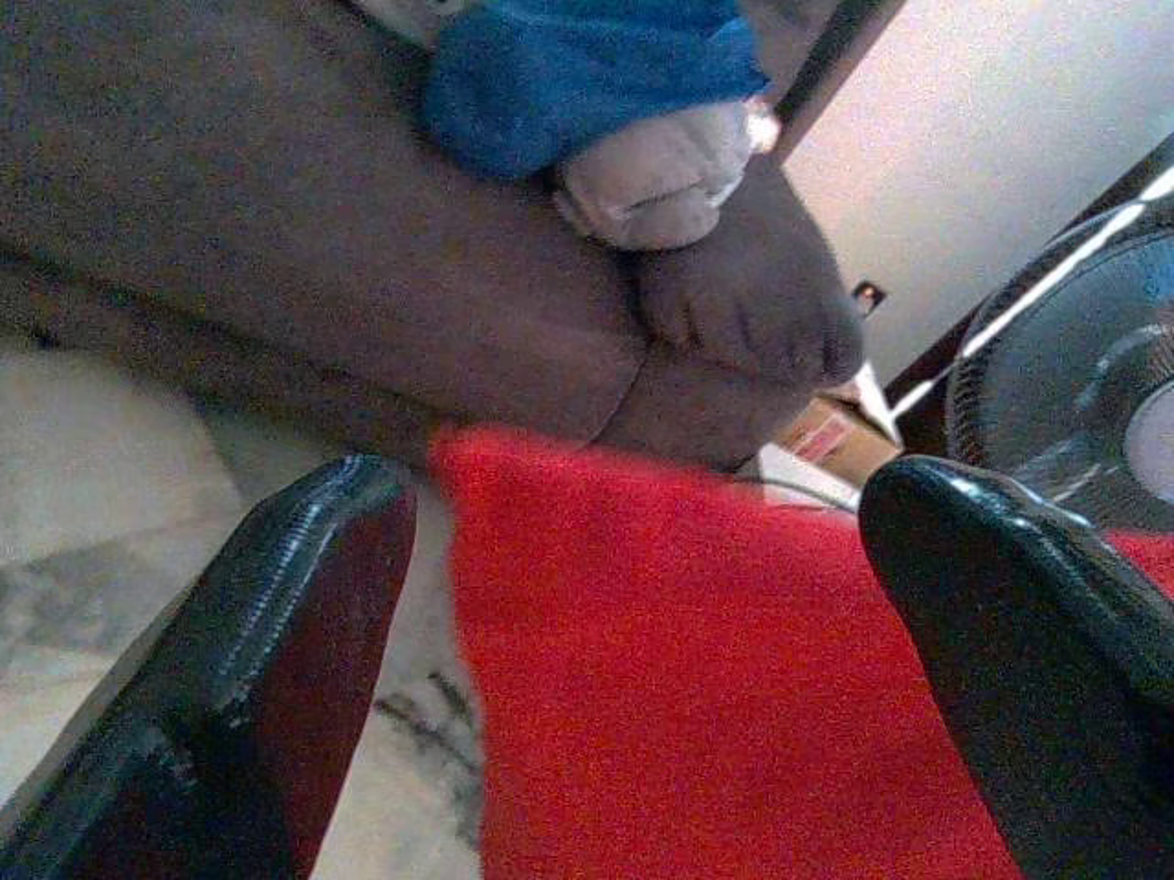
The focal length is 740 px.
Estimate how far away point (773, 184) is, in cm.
93.8
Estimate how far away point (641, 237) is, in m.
0.817
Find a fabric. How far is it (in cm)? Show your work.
Position in the image: (650, 187)
Endpoints: (559, 208), (744, 163)
Apparent span = √((744 − 559)² + (208 − 163)²) = 190 px
Physical span ≈ 21.0 cm
Distance = focal length × physical span / apparent span = 740 × 21.0 / 190 = 81.8 cm
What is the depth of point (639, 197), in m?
0.794
